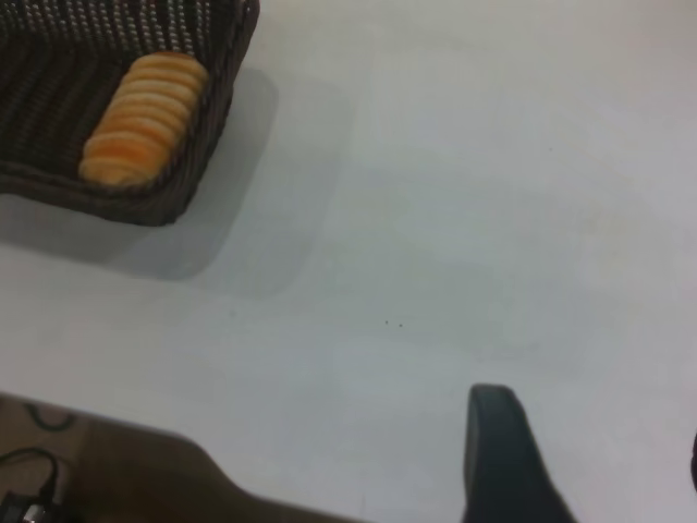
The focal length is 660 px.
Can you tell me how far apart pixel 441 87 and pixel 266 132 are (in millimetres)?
149

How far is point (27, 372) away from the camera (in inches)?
17.36

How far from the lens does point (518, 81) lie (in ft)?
1.802

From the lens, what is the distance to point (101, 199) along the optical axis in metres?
0.391

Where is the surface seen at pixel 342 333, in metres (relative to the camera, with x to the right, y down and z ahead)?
(0.000, 0.046, 0.450)

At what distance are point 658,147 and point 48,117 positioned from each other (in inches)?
18.81

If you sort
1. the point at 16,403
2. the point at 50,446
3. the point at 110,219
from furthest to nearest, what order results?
1. the point at 50,446
2. the point at 110,219
3. the point at 16,403

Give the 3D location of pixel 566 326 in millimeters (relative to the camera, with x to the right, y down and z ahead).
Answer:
(152, 40, 451)

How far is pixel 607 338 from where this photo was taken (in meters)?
0.448

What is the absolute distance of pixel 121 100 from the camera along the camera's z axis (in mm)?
453

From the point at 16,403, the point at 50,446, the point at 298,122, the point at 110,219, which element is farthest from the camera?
the point at 50,446

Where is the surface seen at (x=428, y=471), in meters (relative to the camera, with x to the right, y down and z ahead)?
(0.053, 0.126, 0.409)

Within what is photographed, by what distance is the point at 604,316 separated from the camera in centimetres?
45.5

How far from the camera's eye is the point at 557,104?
53.8 cm

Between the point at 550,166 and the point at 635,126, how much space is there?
8.0cm

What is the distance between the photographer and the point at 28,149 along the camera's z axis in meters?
0.515

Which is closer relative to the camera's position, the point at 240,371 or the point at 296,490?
the point at 296,490

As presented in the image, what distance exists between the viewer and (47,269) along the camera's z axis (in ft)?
1.558

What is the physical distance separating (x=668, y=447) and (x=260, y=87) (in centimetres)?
39.7

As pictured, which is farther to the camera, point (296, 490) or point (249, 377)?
point (249, 377)

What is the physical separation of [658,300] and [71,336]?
40.1 cm

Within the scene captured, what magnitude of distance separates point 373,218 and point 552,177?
0.142m

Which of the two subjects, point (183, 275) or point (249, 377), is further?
point (183, 275)
